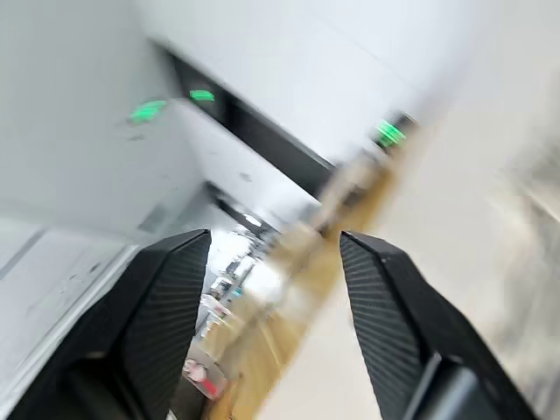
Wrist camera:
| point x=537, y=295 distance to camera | 16.0 cm |
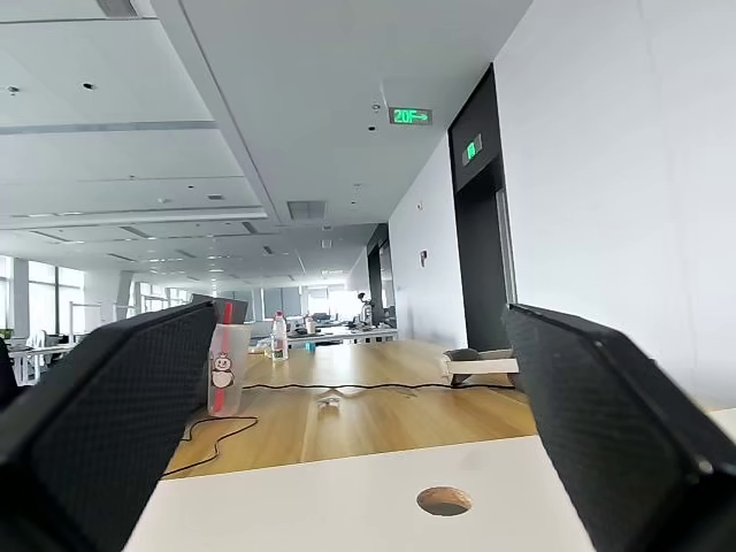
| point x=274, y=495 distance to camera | 35.0 cm |
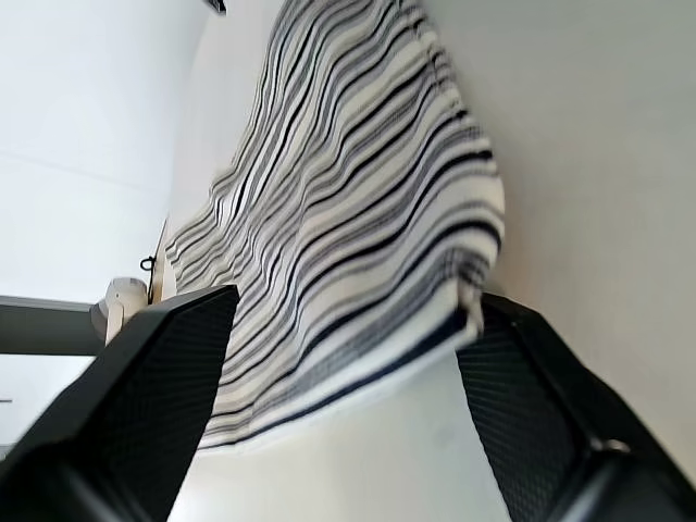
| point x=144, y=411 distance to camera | 5.9 cm |
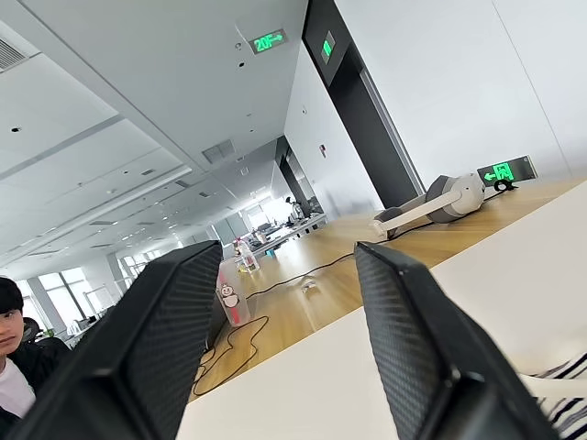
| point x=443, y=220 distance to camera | 69.5 cm |
